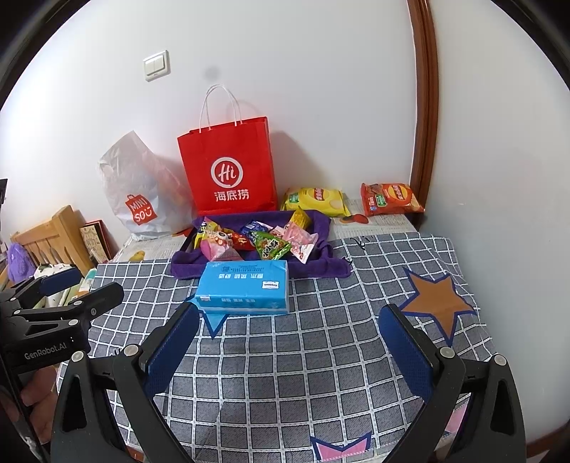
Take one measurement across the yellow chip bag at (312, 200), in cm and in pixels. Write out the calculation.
Real span ≈ 17.1 cm
Endpoints: (286, 196), (346, 205)
Apparent span = √((346 − 286)² + (205 − 196)²) = 61 px
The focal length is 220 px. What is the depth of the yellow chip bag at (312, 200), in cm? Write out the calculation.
Depth = focal length × real span ÷ apparent span = 220 × 17.1 ÷ 61 = 61.7 cm
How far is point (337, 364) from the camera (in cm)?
27.9
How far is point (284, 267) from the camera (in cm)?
37.7
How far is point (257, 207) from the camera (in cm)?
57.6
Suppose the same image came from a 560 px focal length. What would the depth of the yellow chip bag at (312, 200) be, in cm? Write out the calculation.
Depth = focal length × real span ÷ apparent span = 560 × 17.1 ÷ 61 = 157.0 cm
